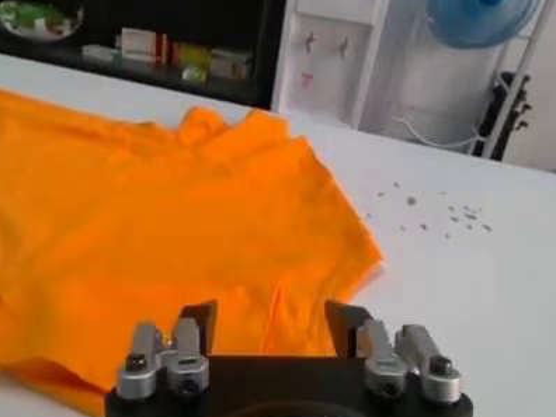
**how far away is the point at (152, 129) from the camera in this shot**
~18.7 in.

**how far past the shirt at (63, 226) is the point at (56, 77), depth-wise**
~10.0 in.

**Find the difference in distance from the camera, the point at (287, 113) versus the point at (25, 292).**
~51.4 in.

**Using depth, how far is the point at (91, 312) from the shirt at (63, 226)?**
~3.6 in.

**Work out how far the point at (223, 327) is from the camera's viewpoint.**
~11.0 in.

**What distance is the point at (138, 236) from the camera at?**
~13.4 in.

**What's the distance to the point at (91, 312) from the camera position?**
~10.7 in.

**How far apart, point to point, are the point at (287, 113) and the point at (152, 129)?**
~44.9 in.

